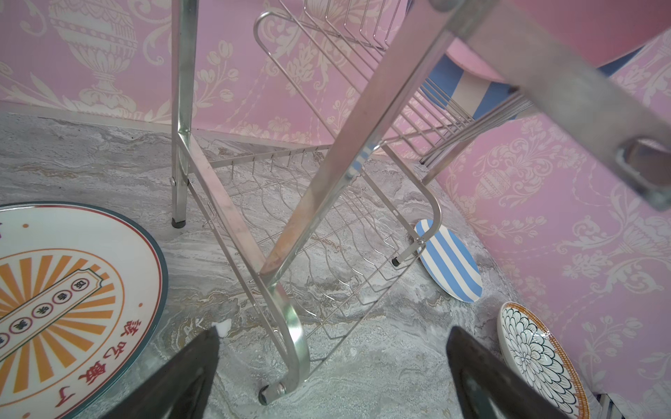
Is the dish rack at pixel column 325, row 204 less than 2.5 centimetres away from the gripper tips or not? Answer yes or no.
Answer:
no
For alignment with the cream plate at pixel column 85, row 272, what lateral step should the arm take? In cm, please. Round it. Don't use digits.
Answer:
left by twenty-five centimetres
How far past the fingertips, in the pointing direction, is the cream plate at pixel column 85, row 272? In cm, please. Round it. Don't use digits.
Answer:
twelve centimetres
